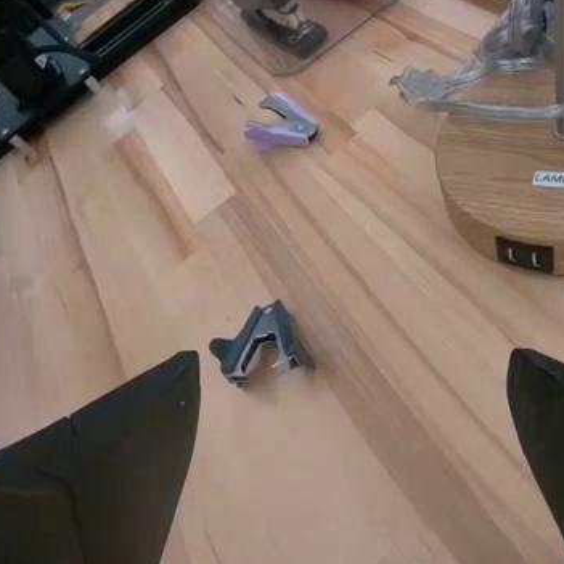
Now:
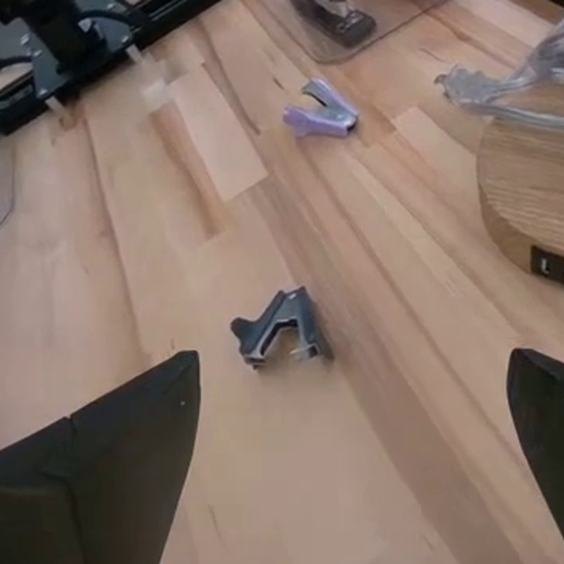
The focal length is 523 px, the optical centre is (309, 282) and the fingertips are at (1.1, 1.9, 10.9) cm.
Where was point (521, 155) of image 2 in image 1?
[478, 147]
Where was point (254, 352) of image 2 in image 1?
[236, 371]
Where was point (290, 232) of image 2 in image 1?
[261, 246]
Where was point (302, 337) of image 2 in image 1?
[282, 350]
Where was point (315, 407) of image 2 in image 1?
[302, 418]
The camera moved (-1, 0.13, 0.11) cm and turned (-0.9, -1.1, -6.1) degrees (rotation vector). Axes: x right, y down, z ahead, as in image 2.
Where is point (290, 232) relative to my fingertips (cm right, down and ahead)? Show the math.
In image 1: (261, 246)
Lens distortion: small
With the camera's turn undone = (261, 246) rotated by (0.9, 1.1, 6.1) degrees = (276, 233)
Shift in x = 276 - 290 = -14 px
Pixels from centre = 276 - 309 = -33 px
Depth = (focal length * move right - pixels from centre * move ahead) / shift = (523 * (-1) - (-33) * 0.11) / (-14) = (-523 - (-3.63)) / (-14) = -519.37 / (-14) = 37.1 cm
Right of the camera = (x - centre x) * depth / focal length = (290 - 309) * 37.1 / 523 = -1.3 cm
Down from the camera = (y - centre y) * depth / focal length = (232 - 282) * 37.1 / 523 = -3.5 cm
Offset = (right, down, depth) - fingertips = (-1.3, -3.5, 37.1) - (1.1, 1.9, 10.9) = (-2.4, -5.4, 26.2) cm
Between the fingers? no
